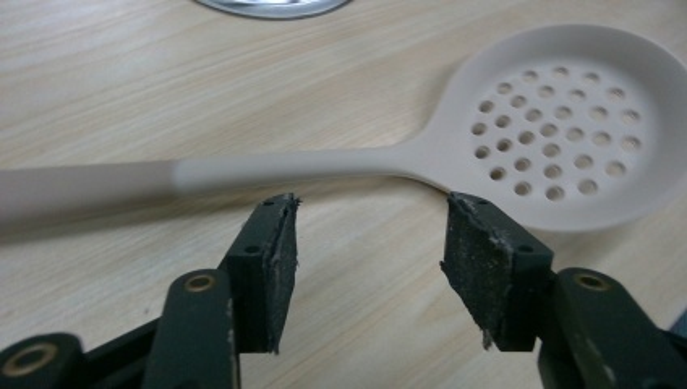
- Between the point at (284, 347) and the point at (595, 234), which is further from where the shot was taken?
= point at (595, 234)
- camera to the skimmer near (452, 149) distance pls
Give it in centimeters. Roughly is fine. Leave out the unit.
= 18
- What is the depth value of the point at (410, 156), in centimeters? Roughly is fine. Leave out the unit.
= 18
